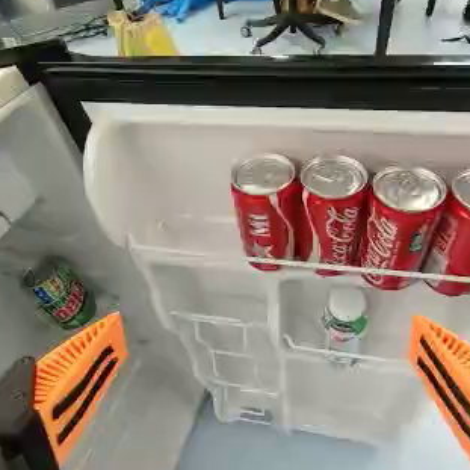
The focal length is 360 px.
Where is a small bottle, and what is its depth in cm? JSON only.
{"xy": [345, 315], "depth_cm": 40.2}
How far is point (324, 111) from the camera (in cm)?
28.0
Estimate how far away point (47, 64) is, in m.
0.30
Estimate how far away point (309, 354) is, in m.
0.49
